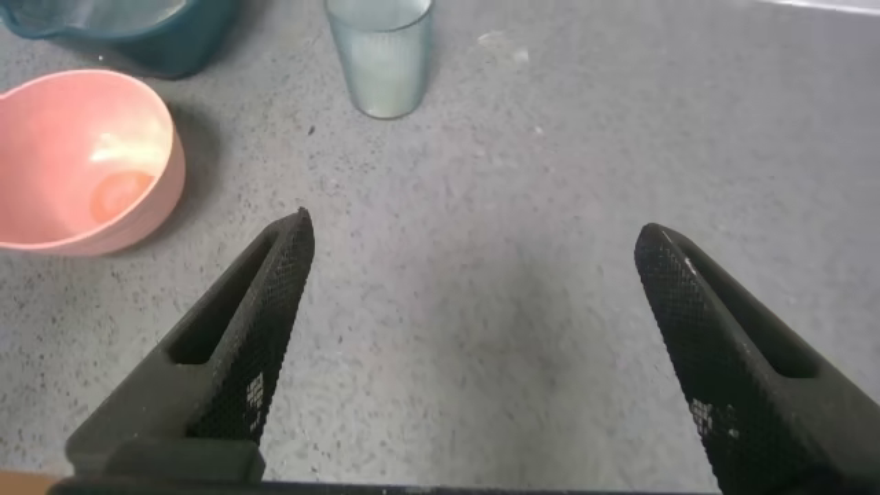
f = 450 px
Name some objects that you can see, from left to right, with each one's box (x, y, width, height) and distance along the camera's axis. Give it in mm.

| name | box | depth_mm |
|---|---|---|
| pink bowl | [0, 70, 186, 186] | 367 |
| teal bowl | [0, 0, 239, 78] | 357 |
| clear glass cup | [324, 0, 109, 120] | 333 |

